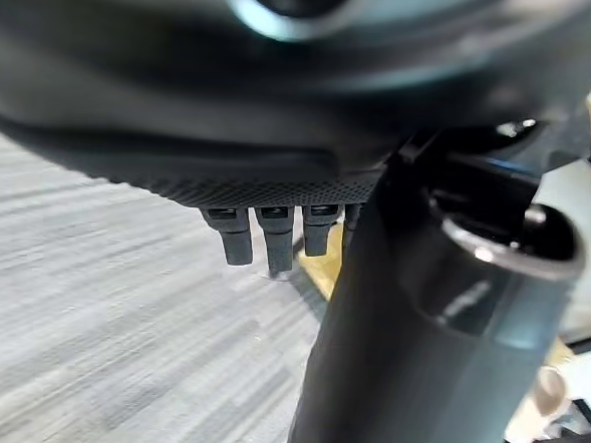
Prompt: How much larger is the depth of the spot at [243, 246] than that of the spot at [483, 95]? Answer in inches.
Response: 3.9 inches.

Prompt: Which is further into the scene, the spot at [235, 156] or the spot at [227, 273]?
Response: The spot at [227, 273].

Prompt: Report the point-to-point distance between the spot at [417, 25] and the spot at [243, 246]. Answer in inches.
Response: 4.8 inches.

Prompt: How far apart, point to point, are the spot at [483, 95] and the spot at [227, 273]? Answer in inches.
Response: 25.9 inches.

